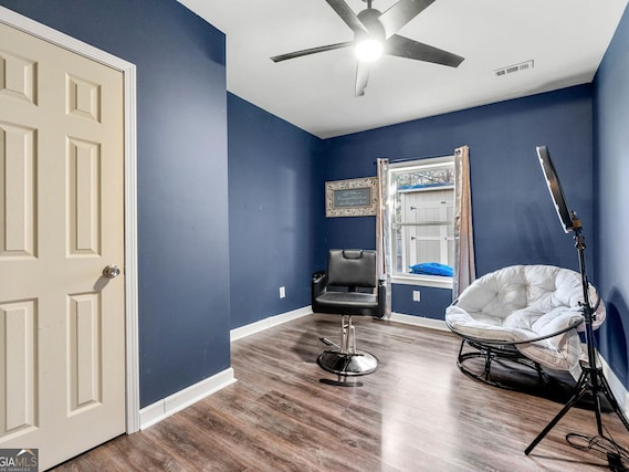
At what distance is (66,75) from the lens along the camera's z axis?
54.9 inches

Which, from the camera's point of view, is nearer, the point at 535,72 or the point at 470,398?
the point at 470,398

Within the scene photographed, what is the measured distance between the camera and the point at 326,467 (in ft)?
4.40

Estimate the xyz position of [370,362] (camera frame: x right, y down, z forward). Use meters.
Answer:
(0.48, 1.07, 2.42)

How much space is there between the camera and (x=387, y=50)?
1746 mm

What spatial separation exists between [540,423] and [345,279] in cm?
175

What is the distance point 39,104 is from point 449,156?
3509 millimetres

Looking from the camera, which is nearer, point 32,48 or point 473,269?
point 32,48

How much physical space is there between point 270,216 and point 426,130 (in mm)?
2187

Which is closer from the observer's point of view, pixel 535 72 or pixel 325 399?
pixel 325 399

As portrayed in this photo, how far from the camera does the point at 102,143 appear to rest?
1.51 meters

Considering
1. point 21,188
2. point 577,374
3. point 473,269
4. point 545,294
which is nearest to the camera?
point 21,188

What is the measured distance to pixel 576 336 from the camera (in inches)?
70.0

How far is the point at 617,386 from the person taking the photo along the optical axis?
6.26ft

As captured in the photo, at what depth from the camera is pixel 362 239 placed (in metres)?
3.98

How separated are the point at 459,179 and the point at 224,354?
9.75 feet

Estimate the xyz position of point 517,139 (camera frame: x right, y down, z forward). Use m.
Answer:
(2.14, -1.01, 2.96)

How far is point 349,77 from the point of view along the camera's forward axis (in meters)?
2.65

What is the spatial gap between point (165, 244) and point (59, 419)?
3.08 ft

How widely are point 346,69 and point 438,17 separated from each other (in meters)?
0.83

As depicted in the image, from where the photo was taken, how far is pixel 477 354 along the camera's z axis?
2.40 metres

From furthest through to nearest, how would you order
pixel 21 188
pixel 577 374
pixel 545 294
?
pixel 545 294 > pixel 577 374 > pixel 21 188

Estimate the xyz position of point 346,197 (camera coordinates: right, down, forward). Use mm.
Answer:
(467, -554, 4094)
